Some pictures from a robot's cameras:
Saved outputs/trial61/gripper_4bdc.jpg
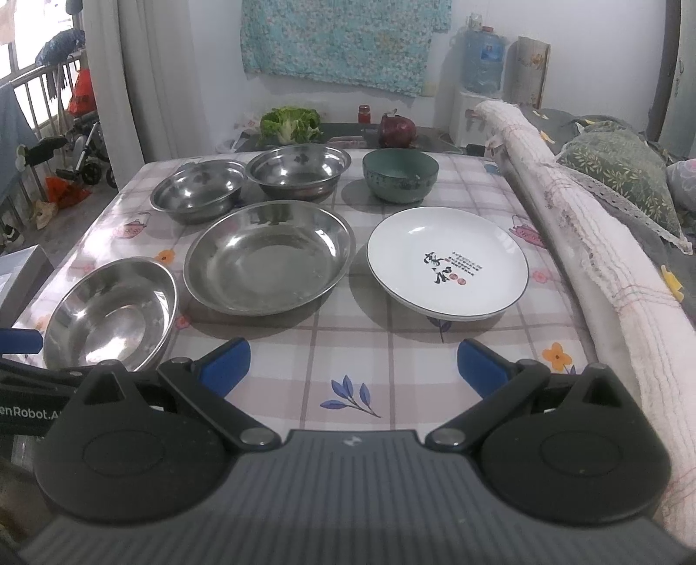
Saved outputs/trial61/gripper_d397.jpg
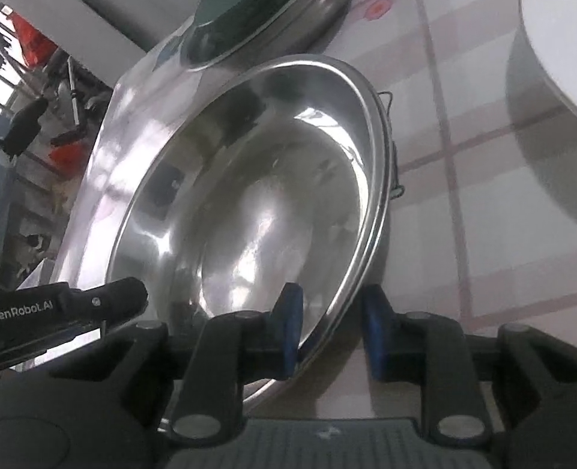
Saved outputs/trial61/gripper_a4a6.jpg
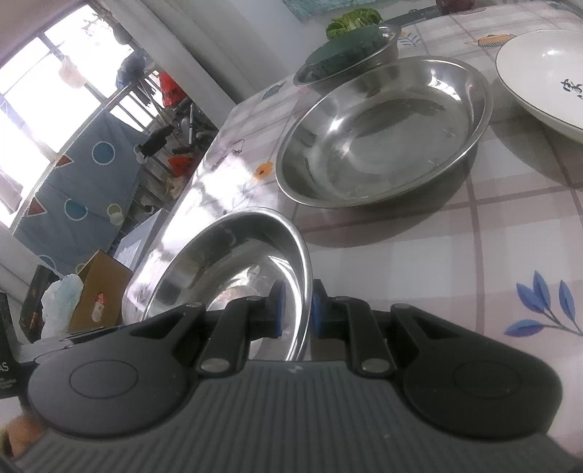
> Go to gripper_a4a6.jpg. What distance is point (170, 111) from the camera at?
216.1 centimeters.
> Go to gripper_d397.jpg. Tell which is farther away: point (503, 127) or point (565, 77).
Point (503, 127).
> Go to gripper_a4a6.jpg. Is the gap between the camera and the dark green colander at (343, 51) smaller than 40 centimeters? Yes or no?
Yes.
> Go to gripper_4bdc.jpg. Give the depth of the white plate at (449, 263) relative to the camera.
37.8 centimeters.
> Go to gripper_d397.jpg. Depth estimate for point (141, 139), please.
44.7 centimeters.
